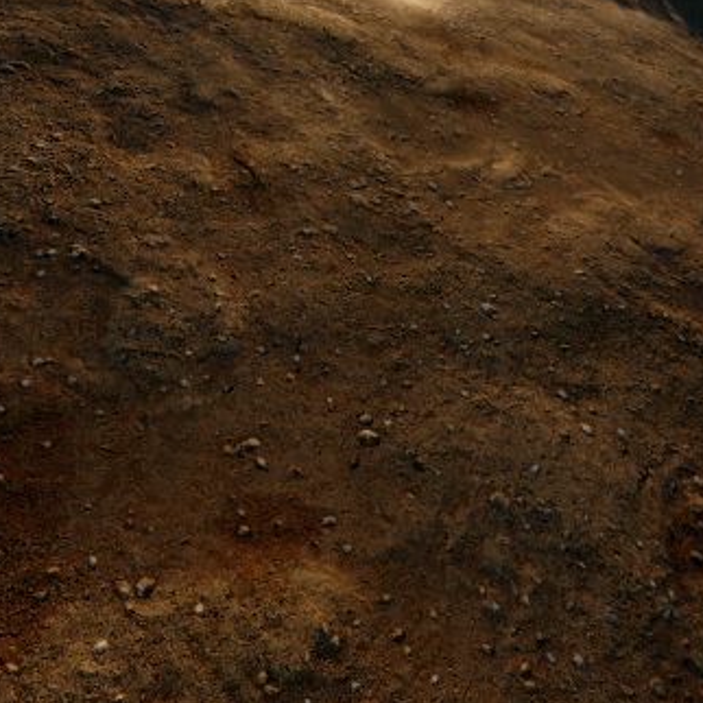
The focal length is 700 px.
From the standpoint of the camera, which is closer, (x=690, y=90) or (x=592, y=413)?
(x=592, y=413)

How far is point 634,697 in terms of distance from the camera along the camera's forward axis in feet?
13.0

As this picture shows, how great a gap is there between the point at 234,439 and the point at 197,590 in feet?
2.78

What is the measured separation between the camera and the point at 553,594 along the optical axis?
13.8ft

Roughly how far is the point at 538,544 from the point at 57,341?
3075mm

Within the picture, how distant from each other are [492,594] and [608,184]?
478cm

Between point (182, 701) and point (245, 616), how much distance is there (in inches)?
16.8

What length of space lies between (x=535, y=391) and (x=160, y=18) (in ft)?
16.9

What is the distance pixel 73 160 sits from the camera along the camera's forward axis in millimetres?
5150

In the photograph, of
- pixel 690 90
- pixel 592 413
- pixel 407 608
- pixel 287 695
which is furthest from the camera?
pixel 690 90

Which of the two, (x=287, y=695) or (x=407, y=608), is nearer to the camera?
(x=287, y=695)

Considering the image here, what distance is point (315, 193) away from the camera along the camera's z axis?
5.74 m

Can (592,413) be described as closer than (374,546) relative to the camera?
No

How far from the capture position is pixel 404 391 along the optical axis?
15.7 ft

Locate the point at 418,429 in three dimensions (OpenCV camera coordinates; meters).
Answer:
(0.43, 0.45, 4.61)

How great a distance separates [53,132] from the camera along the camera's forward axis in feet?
17.3

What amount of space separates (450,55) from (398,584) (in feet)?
20.7

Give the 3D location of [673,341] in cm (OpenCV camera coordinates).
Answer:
(269, -12, 584)

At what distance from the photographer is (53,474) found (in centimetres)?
383

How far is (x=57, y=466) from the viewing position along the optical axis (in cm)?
386

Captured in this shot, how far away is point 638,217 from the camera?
6.91m

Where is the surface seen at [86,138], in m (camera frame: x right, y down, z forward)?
(-2.09, -1.69, 5.34)

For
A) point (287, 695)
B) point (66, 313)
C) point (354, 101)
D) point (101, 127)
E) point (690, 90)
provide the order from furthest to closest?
1. point (690, 90)
2. point (354, 101)
3. point (101, 127)
4. point (66, 313)
5. point (287, 695)
